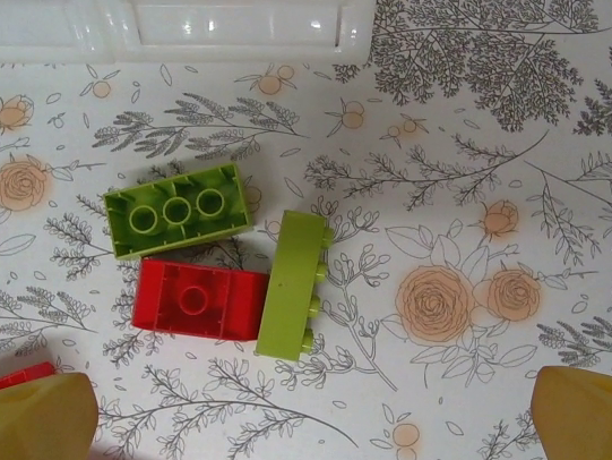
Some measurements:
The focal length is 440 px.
How far off is pixel x=493, y=28 from whoever took this picture?
(a) 35.0 centimeters
(b) 23.9 centimeters
Answer: (b) 23.9 centimeters
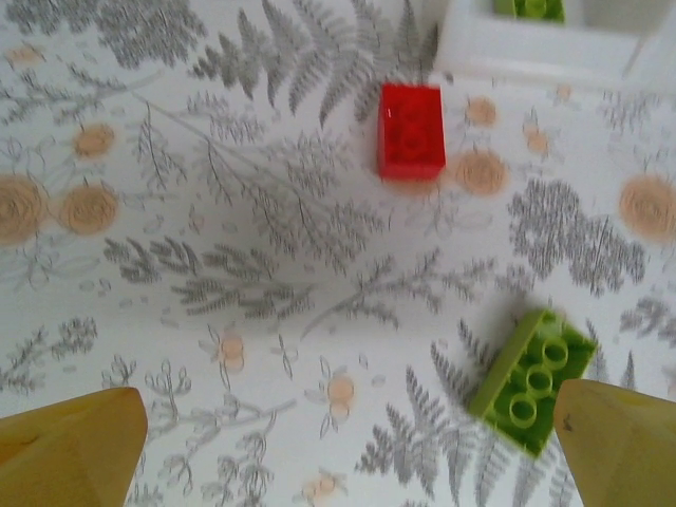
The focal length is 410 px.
How far off is pixel x=321, y=29 from whoever took this picture?
(a) 37.4 centimeters
(b) 25.1 centimeters
Answer: (b) 25.1 centimeters
